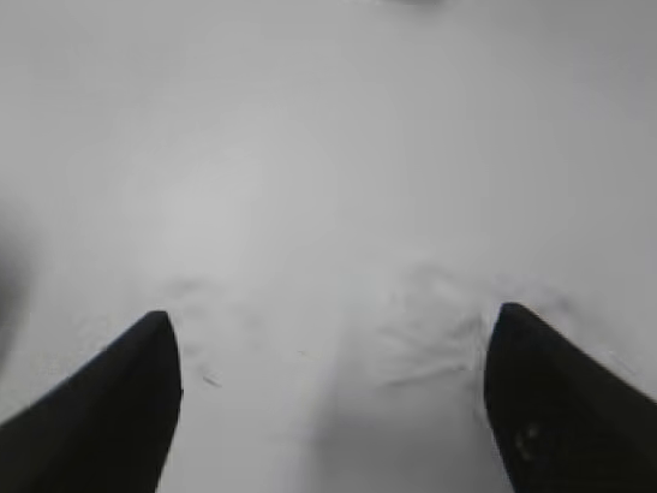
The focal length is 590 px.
distance the point at (293, 370) to the point at (81, 388) (cm):
18.1
farther object (the point at (497, 402) | the point at (550, 201)):
point at (550, 201)
sensor-to-point at (418, 293) distance (cm):
27.0
camera-to-point at (578, 361) distance (cm):
9.5
camera depth of the point at (213, 261) (cm):
27.3
